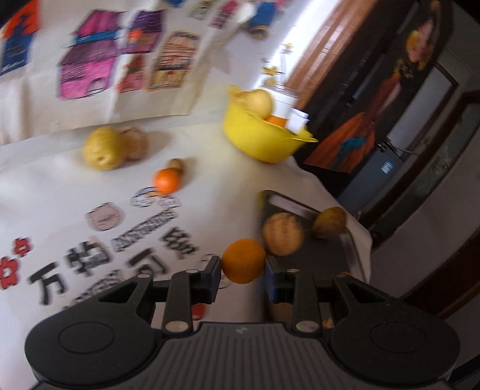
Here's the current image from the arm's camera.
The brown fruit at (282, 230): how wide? 5.1 cm
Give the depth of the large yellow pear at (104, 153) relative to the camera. 20.9 cm
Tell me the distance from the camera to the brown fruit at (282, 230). 26.9 cm
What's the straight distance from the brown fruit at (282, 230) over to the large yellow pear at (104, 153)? 23.0 cm
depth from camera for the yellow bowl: 40.9 cm
